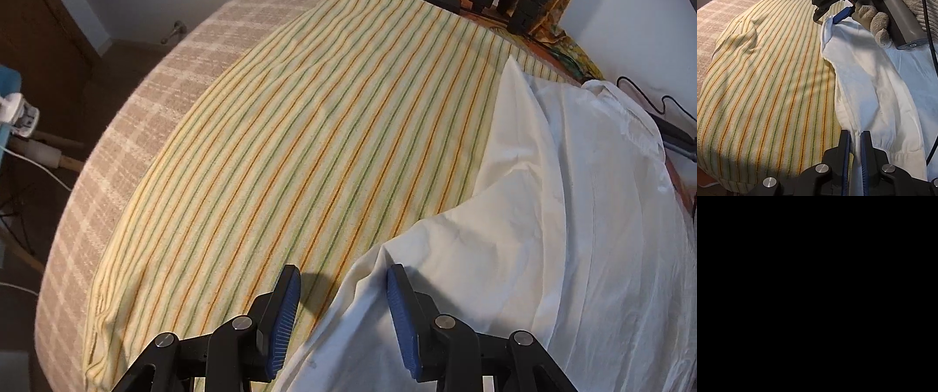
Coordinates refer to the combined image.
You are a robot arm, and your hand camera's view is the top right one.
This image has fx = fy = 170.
Compared with the surface at [773, 1], is the striped yellow cloth at [765, 90] farther from the camera? (yes/no)
=> No
Depth order question: does the surface at [785, 23] come after the surface at [715, 102] going away from the camera? (yes/no)
=> Yes
In the actual world, the surface at [770, 145] is how far from the striped yellow cloth at [765, 90] in millimeters?
=> Roughly 59 mm
please estimate depth for the surface at [814, 1]
I need it in millimeters.
=> Roughly 244 mm
Can you tell me whether the surface at [770, 145] or the surface at [927, 124] is closer to the camera?
=> The surface at [770, 145]
distance camera the surface at [776, 47]
I need it in millimeters.
=> Roughly 219 mm
How far is the surface at [776, 47] away from the surface at [814, 1] in millimeters?
=> Roughly 103 mm
